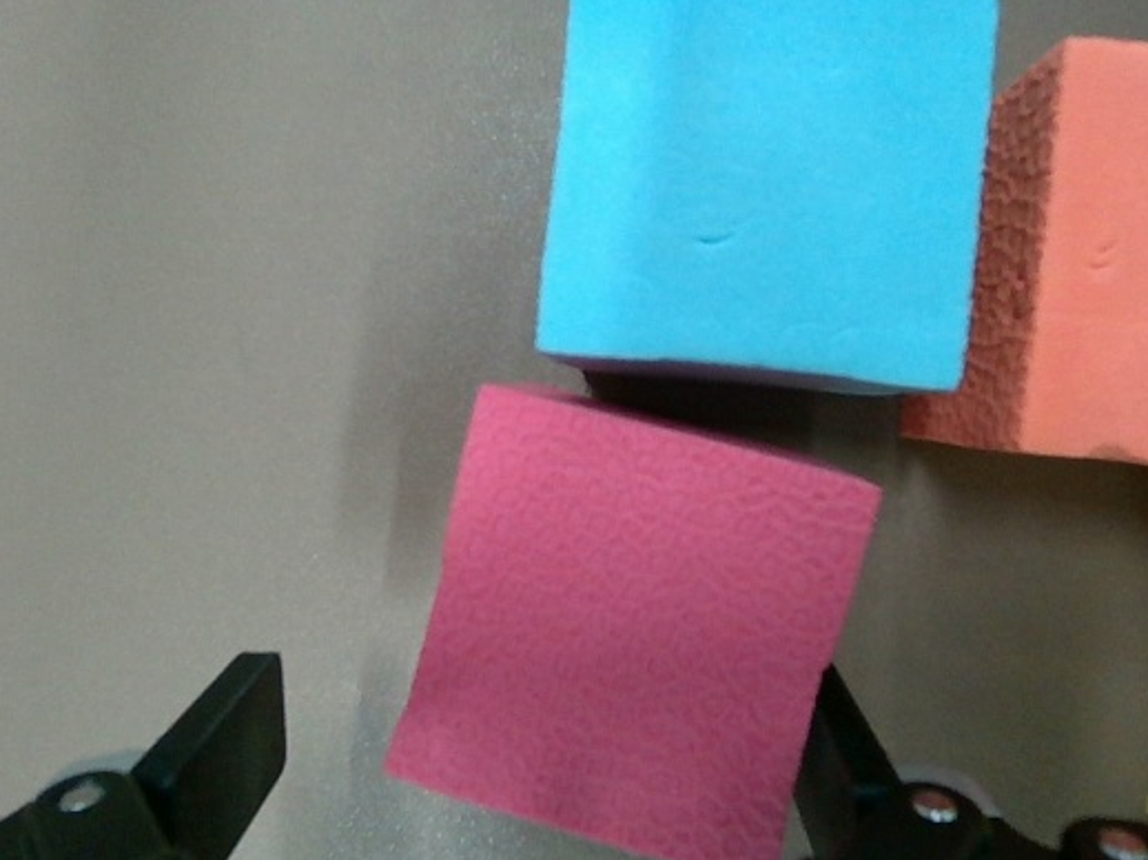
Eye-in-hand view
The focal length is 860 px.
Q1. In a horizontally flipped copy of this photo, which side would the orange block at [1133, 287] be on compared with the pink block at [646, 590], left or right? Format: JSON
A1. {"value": "left"}

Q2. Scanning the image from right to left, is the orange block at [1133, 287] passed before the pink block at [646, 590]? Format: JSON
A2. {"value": "yes"}

